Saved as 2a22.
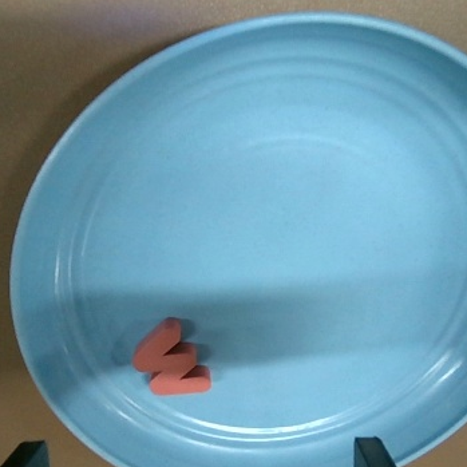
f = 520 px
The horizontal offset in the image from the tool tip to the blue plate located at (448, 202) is 9.1 cm to the right.
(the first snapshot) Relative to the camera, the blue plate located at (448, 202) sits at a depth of 19.5 cm.
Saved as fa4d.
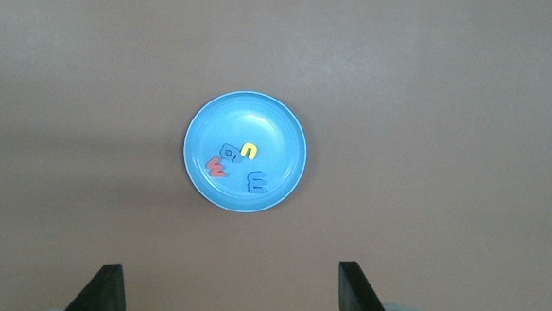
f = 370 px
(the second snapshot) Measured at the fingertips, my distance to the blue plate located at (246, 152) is 44.5 cm.
